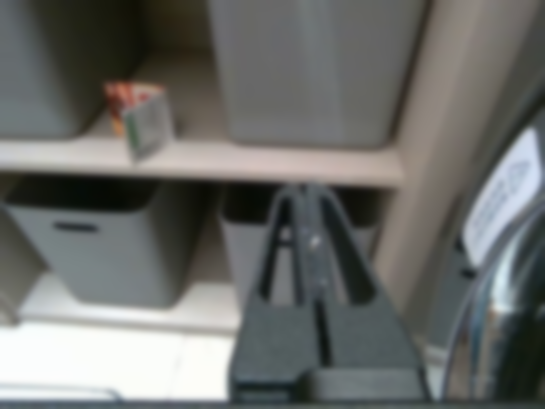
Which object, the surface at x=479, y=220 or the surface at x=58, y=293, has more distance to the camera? surface at x=58, y=293
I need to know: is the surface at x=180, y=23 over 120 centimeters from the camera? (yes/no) No
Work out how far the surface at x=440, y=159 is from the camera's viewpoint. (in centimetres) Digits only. 39.4
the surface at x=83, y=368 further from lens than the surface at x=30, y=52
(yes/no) Yes
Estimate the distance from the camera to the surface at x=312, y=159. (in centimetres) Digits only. 50.9
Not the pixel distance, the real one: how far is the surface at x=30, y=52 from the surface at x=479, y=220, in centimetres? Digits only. 52.6
